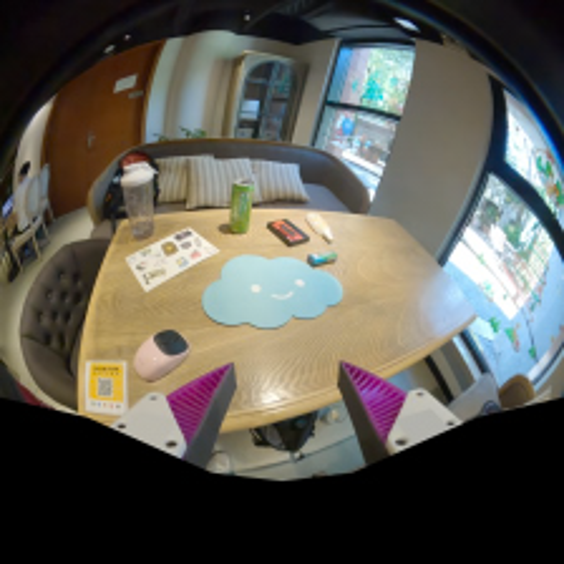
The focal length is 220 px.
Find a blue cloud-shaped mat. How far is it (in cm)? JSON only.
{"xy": [270, 293], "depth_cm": 46.7}
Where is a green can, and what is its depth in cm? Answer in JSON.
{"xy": [242, 207], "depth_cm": 55.5}
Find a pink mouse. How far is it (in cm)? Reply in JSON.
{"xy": [162, 356], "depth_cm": 29.1}
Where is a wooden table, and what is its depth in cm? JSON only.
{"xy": [378, 315], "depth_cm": 47.6}
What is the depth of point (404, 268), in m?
0.65
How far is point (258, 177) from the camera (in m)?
1.34
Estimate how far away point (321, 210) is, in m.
1.34
